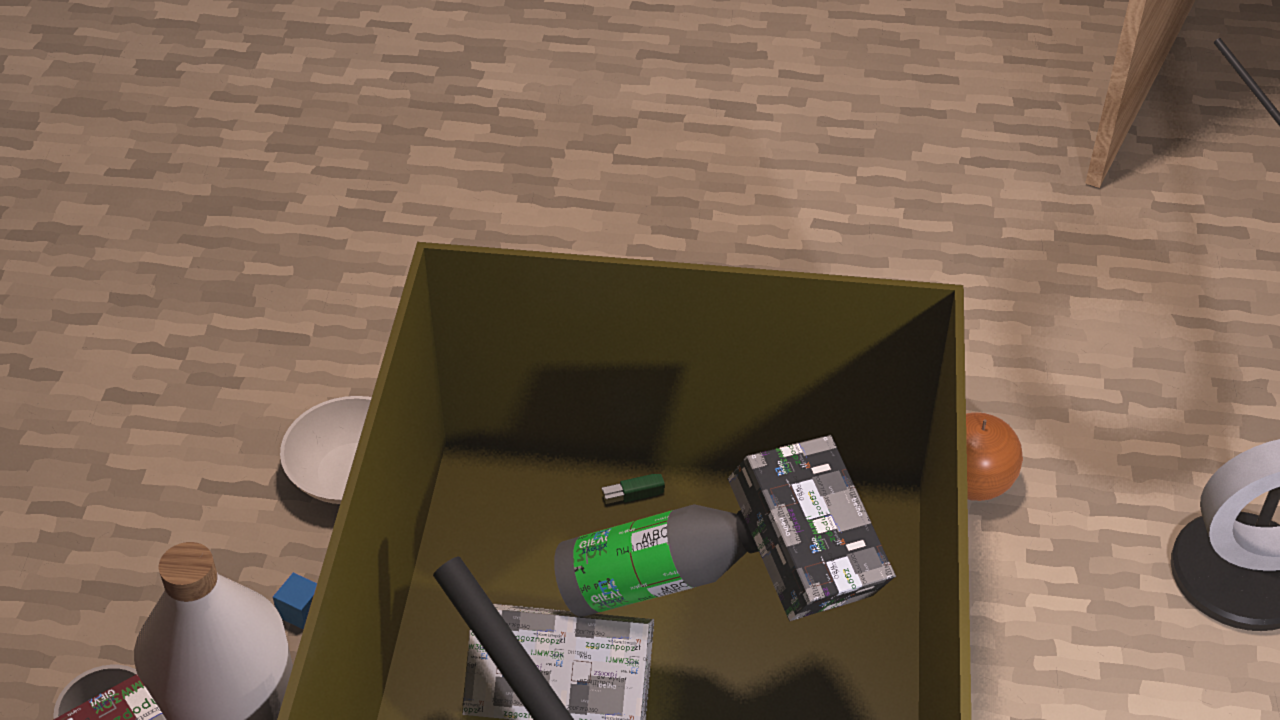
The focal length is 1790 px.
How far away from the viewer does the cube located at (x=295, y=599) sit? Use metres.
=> About 1.34 m.
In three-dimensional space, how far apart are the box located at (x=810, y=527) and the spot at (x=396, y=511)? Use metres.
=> Around 0.32 m.
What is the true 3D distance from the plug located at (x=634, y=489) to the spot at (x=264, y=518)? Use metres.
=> Roughly 0.29 m in a straight line.
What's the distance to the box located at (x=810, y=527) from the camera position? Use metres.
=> Its depth is about 1.15 m.
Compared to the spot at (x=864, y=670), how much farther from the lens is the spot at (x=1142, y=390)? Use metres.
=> About 0.20 m.
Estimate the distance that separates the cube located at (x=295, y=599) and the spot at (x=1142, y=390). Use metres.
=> Looks like 0.72 m.
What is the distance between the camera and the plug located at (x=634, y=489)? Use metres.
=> The plug located at (x=634, y=489) sits about 1.42 m away.
